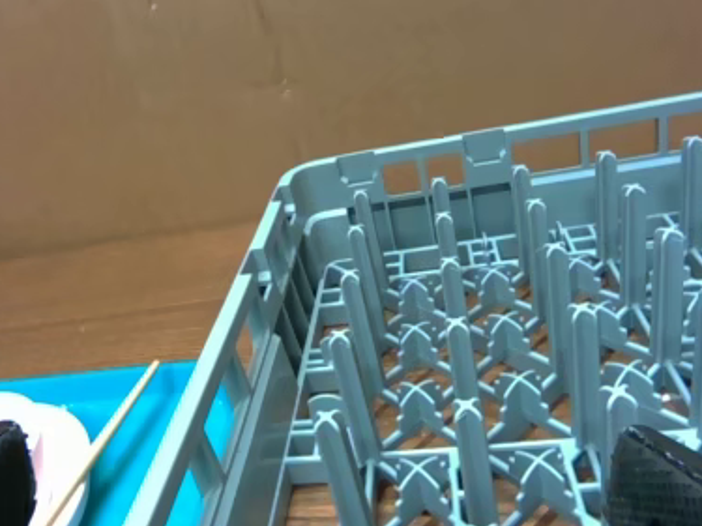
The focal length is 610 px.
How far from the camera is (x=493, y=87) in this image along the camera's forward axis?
55.4cm

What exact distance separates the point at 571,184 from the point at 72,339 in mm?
422

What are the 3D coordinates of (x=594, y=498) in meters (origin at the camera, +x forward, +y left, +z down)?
(0.268, -0.103, 0.100)

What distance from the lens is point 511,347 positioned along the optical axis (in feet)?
1.186

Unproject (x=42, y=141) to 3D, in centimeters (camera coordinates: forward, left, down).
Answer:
(63.0, 33.4, -13.1)

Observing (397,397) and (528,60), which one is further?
(528,60)

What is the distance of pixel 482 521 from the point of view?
262mm

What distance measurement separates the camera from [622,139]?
502mm

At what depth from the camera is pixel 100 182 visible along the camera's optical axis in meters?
0.649

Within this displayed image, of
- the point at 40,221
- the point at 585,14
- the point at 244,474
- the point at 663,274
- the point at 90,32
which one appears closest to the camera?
the point at 244,474

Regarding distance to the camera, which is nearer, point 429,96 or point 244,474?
point 244,474

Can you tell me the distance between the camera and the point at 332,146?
0.601 metres

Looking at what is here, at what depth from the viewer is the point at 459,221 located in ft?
1.528

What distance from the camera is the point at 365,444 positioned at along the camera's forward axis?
305 mm

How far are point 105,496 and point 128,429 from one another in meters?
0.055

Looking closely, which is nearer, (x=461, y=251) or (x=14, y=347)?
(x=461, y=251)

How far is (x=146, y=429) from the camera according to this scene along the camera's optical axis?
38.6cm

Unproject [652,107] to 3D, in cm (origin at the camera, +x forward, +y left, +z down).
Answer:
(41.5, -20.3, -10.5)

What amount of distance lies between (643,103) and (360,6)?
0.250 m

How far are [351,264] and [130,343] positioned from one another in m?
0.192

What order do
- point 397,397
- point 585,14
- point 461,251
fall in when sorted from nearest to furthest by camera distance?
point 397,397
point 461,251
point 585,14

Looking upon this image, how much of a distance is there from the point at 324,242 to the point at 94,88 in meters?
0.313

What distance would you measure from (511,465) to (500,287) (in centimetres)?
14.5
